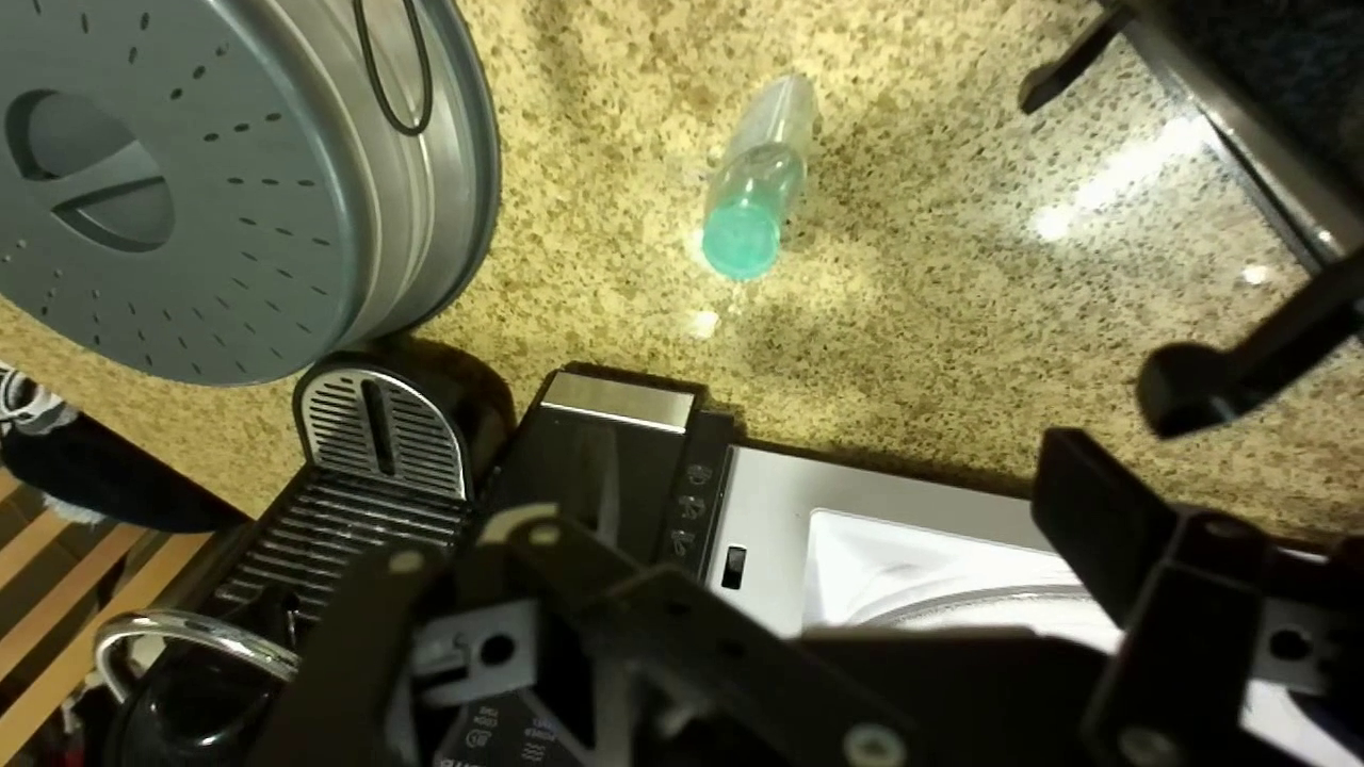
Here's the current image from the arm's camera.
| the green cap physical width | 0.9 inches |
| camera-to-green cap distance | 9.0 inches |
